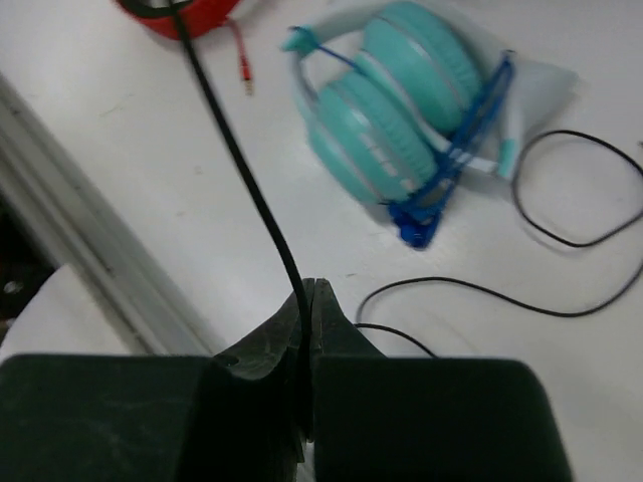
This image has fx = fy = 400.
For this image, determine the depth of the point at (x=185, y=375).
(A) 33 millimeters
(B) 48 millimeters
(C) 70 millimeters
A
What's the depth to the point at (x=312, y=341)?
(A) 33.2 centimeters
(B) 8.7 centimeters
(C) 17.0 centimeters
B
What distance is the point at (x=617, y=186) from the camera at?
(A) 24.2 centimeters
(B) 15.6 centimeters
A
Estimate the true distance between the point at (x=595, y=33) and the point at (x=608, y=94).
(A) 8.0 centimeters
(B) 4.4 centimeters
B
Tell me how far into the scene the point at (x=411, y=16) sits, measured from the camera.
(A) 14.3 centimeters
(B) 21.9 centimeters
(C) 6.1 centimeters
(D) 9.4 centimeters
B
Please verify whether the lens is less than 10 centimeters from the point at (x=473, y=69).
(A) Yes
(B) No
B
